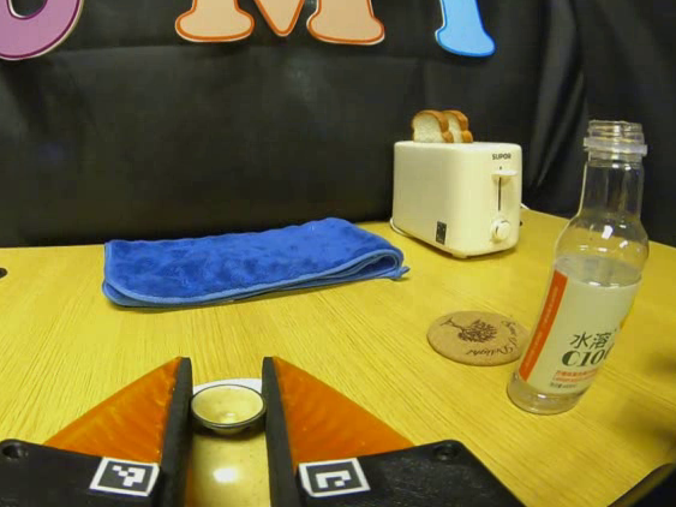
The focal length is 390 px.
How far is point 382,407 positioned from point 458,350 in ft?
0.309

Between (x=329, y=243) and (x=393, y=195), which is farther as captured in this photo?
(x=393, y=195)

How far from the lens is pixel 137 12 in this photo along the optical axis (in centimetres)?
38.9

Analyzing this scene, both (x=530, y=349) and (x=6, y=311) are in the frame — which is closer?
(x=530, y=349)

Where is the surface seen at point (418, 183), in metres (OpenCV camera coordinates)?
(0.124, -0.113, 0.562)

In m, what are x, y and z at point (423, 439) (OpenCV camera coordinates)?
(0.059, 0.126, 0.205)

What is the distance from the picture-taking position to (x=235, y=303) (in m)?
0.381

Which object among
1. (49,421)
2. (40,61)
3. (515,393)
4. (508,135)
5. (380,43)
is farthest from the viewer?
(508,135)

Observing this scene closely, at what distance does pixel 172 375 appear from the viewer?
5.05 inches

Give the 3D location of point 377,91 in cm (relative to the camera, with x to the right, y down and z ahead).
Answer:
(7.8, -29.0, 57.7)

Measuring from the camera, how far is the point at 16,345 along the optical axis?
23.5cm

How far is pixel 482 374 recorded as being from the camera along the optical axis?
269mm

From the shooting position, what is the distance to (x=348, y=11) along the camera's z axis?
0.500 m

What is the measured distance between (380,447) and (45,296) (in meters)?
0.408

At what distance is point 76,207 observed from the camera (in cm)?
48.1

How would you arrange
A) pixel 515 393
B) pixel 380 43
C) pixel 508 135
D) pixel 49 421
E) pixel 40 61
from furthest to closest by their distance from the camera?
pixel 508 135
pixel 380 43
pixel 40 61
pixel 515 393
pixel 49 421

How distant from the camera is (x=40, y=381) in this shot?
0.670 ft

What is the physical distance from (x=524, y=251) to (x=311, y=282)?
1.112 feet

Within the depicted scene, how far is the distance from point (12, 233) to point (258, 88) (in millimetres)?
484

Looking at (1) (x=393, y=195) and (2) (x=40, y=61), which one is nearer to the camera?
(2) (x=40, y=61)

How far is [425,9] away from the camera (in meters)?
0.551

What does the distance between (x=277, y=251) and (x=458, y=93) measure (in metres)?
0.482

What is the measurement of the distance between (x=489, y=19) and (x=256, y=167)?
0.590 m
